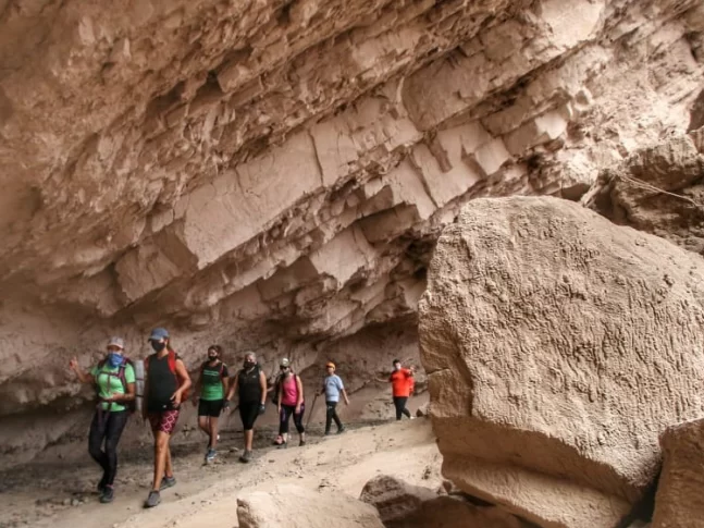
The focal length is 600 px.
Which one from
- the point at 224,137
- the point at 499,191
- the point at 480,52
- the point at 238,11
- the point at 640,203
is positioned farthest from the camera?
the point at 499,191

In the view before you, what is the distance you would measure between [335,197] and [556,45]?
3270mm

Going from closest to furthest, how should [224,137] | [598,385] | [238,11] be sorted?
[598,385]
[238,11]
[224,137]

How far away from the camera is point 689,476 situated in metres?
1.66

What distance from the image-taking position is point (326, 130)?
6763mm

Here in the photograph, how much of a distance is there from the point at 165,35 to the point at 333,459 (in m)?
3.86

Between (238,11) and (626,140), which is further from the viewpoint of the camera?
(626,140)

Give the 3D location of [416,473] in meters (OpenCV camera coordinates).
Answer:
(0.42, 1.36, 3.94)

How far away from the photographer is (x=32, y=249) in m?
5.14

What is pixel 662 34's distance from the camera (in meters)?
9.34

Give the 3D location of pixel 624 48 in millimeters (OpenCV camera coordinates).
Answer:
(4207, -3331, 9280)

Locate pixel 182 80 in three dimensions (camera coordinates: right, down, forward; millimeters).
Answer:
(-1327, -1438, 4748)

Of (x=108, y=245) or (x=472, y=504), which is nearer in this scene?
(x=472, y=504)

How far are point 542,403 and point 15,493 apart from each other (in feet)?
17.2

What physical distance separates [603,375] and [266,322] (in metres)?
7.14

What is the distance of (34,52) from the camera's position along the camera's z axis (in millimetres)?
3866

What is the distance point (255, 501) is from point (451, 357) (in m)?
0.91

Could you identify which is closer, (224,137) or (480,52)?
(224,137)

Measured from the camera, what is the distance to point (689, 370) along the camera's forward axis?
6.72 ft

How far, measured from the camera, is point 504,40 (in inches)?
282

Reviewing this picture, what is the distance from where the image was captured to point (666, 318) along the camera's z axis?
2.10 metres

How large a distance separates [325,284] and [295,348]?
2.14 m

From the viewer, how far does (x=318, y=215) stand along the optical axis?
7410 millimetres
